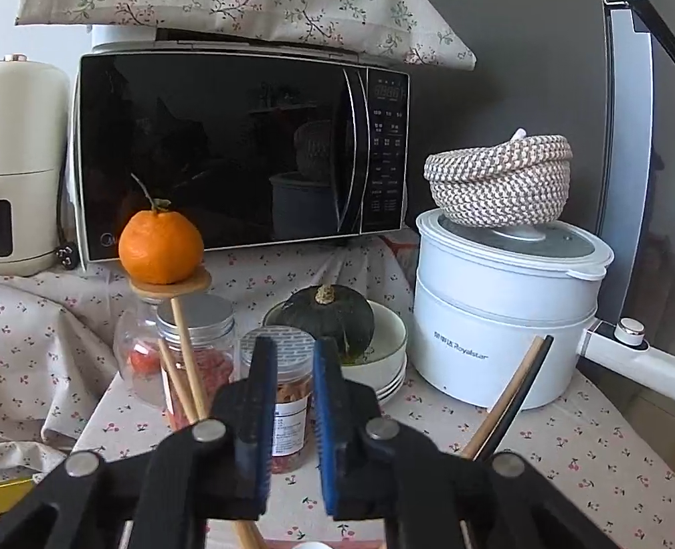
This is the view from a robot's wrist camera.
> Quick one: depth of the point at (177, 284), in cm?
36.5 centimeters
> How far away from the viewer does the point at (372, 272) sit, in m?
0.675 meters
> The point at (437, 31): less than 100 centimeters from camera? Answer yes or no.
Yes
